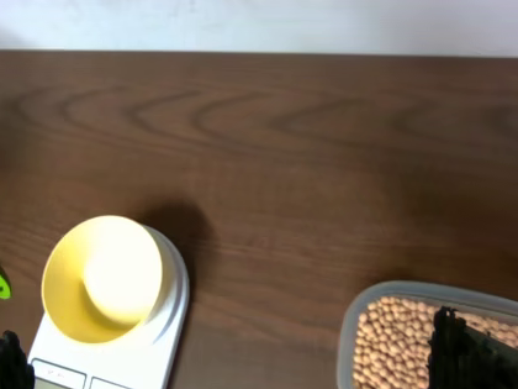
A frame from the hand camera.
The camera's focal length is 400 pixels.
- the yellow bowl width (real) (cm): 11.3
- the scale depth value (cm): 39.3
